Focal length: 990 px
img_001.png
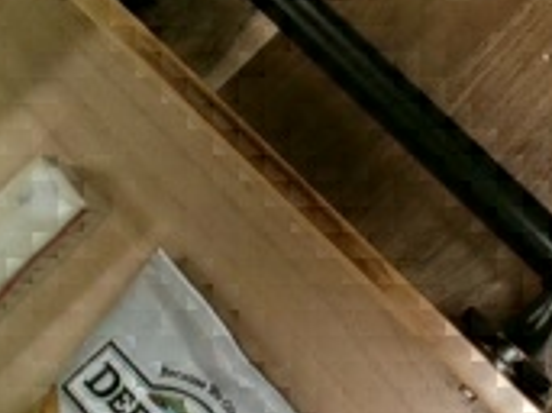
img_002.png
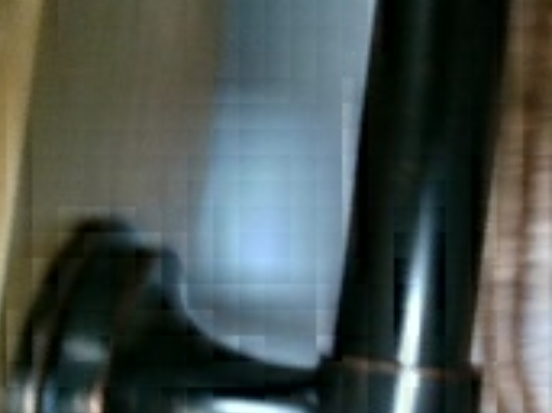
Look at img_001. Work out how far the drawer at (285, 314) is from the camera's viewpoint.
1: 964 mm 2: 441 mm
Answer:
2
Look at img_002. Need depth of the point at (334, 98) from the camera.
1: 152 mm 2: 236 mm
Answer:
2
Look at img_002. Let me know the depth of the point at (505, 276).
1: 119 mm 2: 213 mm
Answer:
2
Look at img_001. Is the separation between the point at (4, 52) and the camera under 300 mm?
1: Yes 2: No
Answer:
2
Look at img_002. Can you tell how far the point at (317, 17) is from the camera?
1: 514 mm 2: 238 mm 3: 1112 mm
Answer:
2
